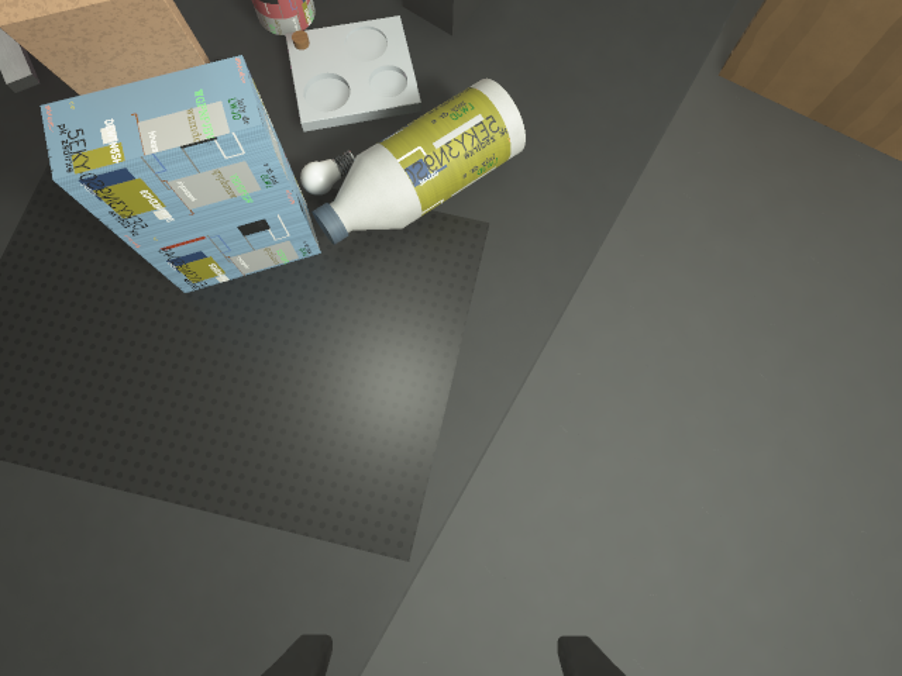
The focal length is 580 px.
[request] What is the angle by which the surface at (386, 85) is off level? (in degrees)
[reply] 0
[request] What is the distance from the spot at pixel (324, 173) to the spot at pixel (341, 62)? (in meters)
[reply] 0.122
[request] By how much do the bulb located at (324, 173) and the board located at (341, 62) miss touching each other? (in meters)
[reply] 0.038
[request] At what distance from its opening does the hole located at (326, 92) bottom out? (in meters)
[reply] 0.007
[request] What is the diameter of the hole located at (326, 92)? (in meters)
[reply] 0.041
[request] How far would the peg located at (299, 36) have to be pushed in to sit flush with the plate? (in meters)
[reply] 0.008
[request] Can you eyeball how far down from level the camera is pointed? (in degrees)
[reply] 73
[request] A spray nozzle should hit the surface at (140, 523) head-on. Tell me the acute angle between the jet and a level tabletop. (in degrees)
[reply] 90
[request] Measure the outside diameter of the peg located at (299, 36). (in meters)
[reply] 0.014
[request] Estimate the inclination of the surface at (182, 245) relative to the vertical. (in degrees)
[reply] 0
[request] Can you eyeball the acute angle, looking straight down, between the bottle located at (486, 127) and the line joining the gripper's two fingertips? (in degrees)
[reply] 37
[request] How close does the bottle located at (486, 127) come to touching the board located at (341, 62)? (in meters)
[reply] 0.035
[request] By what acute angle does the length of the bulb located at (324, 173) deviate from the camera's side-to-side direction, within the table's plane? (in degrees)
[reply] 34
